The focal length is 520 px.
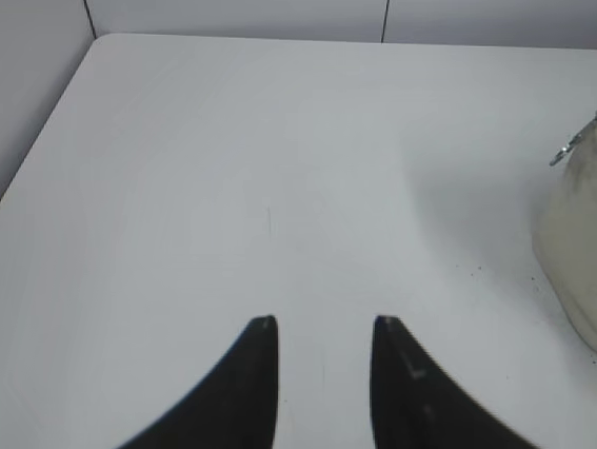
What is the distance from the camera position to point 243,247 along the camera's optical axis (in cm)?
45.2

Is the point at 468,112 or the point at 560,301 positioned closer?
the point at 560,301

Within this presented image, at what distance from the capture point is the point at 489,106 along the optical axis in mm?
586

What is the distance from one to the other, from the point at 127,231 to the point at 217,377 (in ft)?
1.305

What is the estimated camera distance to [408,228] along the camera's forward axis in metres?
0.470

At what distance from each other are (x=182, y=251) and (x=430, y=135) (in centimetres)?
28.9

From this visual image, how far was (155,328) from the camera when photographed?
0.402m

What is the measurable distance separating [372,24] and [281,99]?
22.1 centimetres

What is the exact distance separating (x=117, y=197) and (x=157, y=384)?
0.193 meters

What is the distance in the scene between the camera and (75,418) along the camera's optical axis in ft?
1.173

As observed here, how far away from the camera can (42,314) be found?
40.9 cm

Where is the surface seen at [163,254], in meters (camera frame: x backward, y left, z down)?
(-0.446, 0.115, 0.025)

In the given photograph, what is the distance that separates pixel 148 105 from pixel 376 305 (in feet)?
1.125

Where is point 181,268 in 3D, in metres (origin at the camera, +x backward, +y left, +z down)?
(-0.438, 0.098, 0.036)

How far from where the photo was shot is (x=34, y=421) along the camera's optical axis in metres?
0.357

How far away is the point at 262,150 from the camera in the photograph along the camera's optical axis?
0.535 m

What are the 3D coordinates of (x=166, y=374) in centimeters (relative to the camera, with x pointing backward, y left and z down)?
(-37.8, 9.4, 10.7)

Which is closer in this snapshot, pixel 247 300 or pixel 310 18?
pixel 247 300

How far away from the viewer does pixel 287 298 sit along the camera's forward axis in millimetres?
419

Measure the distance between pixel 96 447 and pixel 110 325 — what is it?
8.9 cm

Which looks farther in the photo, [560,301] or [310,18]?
[310,18]
